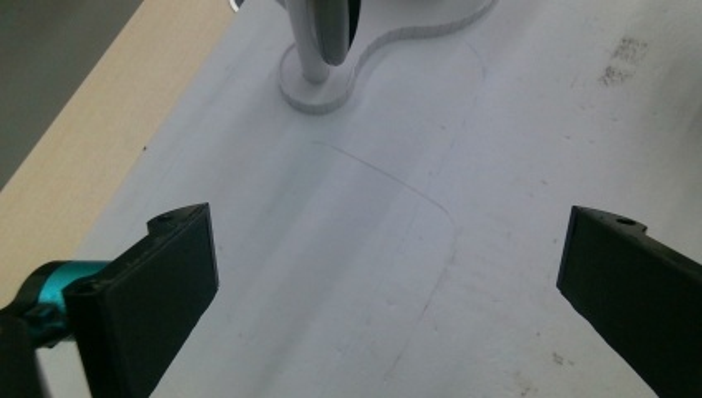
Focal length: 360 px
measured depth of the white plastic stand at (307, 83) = 26.9 cm
